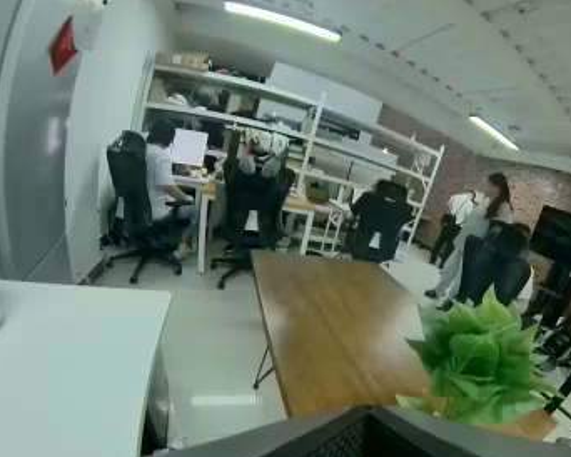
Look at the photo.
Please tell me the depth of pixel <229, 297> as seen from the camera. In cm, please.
About 196.4 cm
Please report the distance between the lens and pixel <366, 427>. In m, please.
About 0.077 m
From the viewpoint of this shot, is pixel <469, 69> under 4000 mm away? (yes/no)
Yes
